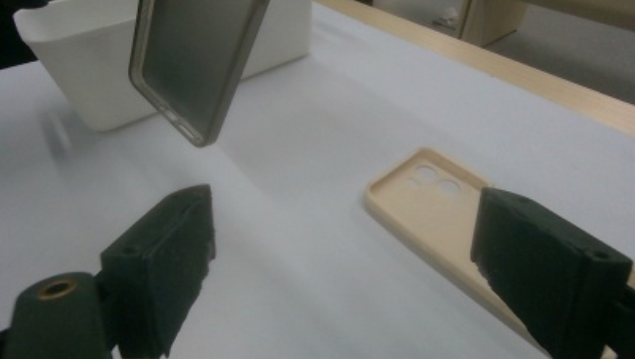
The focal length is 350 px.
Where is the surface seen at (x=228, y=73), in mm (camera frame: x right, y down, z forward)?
(-48, -57, 184)

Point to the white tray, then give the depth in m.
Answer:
[79,62], 0.274 m

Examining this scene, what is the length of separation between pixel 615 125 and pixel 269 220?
365 mm

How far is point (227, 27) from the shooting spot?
0.588 ft

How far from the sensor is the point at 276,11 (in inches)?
14.01

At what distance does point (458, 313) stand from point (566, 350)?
143 millimetres

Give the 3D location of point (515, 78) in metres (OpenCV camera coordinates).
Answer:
(0.242, -0.124, 0.422)

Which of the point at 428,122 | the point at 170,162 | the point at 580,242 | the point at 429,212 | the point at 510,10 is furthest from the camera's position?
the point at 510,10

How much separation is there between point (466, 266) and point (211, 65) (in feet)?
0.65

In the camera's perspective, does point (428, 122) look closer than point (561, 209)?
No

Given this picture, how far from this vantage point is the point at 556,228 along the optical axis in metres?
0.07

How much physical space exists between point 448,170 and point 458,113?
0.09m

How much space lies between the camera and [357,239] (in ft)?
0.78

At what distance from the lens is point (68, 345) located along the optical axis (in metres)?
0.05

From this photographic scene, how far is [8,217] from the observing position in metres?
0.26

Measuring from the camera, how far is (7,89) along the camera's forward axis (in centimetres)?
37.6

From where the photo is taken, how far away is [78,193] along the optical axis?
0.887ft

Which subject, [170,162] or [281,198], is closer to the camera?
[281,198]
